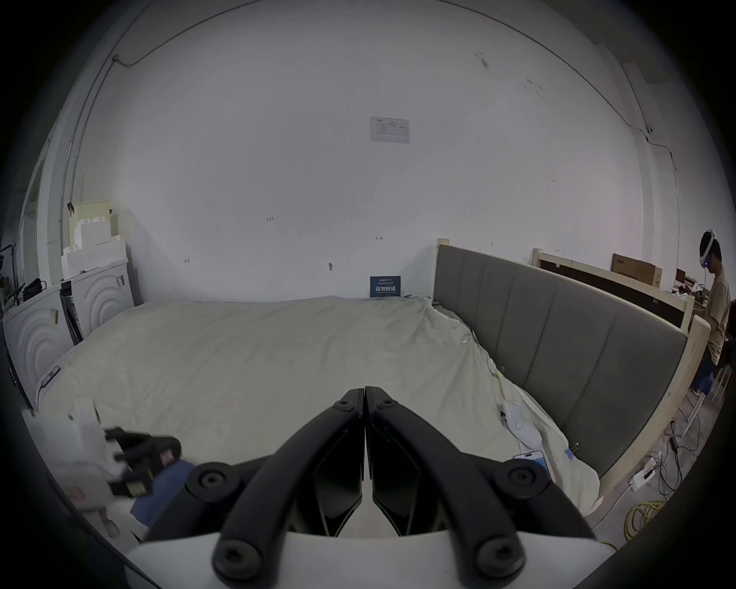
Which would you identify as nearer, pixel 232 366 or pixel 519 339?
pixel 519 339

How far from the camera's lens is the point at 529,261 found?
4.302 feet

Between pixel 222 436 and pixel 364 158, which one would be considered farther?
pixel 364 158

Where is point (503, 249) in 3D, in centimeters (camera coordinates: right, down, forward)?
(90.5, -30.7, 126.7)

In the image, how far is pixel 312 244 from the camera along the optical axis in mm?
1161

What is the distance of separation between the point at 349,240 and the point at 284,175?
52.9cm

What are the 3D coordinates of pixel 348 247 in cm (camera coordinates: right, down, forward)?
(-11.2, -26.4, 118.6)

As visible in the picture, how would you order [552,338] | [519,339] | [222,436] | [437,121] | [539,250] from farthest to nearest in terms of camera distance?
[539,250]
[437,121]
[519,339]
[552,338]
[222,436]

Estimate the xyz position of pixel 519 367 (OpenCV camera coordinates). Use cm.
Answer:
(40.0, 19.1, 46.5)

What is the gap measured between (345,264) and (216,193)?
918mm

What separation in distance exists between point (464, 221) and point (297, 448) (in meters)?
1.380

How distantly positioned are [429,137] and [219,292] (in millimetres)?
1591

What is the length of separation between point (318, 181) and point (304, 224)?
0.837ft

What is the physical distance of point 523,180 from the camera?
3.697 feet

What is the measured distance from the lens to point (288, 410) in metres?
0.438

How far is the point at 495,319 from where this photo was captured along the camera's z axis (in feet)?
1.967

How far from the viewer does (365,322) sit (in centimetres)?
88.5

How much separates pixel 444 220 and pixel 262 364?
117.1cm

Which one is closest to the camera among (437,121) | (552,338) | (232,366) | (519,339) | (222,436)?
(222,436)

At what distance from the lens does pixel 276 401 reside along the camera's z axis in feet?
1.509

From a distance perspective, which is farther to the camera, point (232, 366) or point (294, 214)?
point (294, 214)

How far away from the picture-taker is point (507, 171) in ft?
3.626

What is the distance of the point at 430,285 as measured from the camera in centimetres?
129.4
